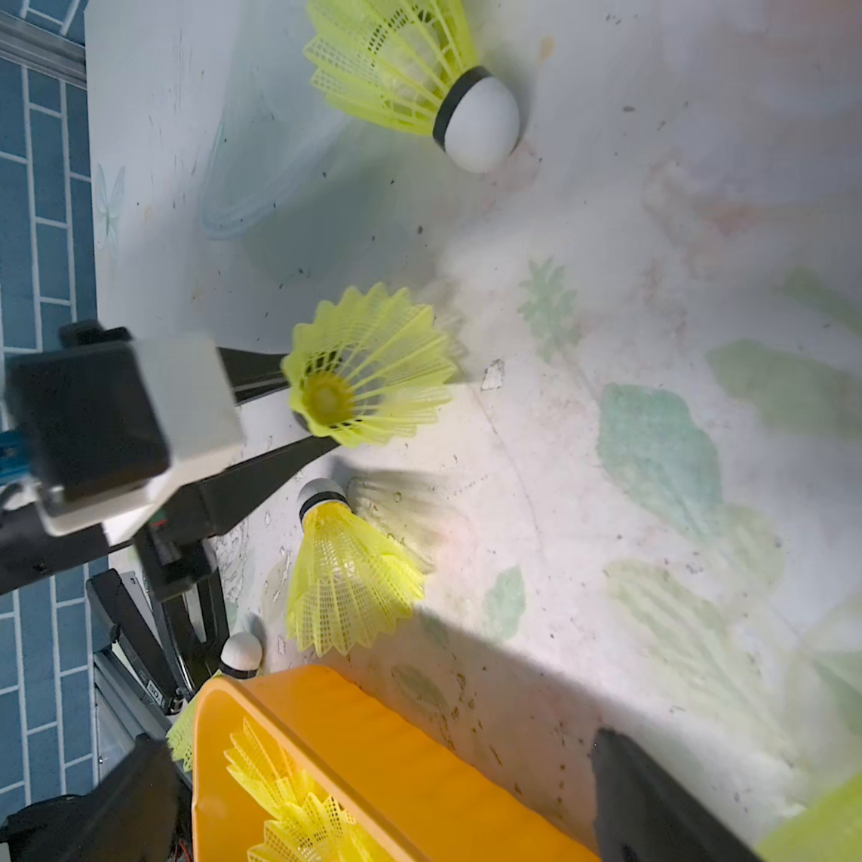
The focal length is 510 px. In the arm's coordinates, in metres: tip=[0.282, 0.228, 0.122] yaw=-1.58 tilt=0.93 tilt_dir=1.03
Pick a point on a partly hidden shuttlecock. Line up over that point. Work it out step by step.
Partly hidden shuttlecock: pixel (358, 579)
Going straight down, the gripper lands at: (625, 620)
Offset right in the picture ≈ -0.124 m
Offset up in the picture ≈ -0.010 m (measured parallel to the ground, though from here the point appears above the landing spot)
Picture right, in the arm's axes = (cos(yaw), sin(yaw)) = (cos(-1.58), sin(-1.58)) = (-0.009, -1.000)
Picture up, in the arm's axes = (-sin(yaw), cos(yaw)) = (1.000, -0.009)
Move = offset right × picture right + offset up × picture up = -0.124 × (-0.009, -1.000) + (-0.010) × (1.000, -0.009) = (-0.009, 0.124) m
Goal = tip + move = (0.282, 0.228) + (-0.009, 0.124) = (0.273, 0.352) m
Distance to move = √((-0.009)² + 0.124²) = 0.124 m
Already lined up (within 0.02 m)? 0.124 ≥ 0.02, so no
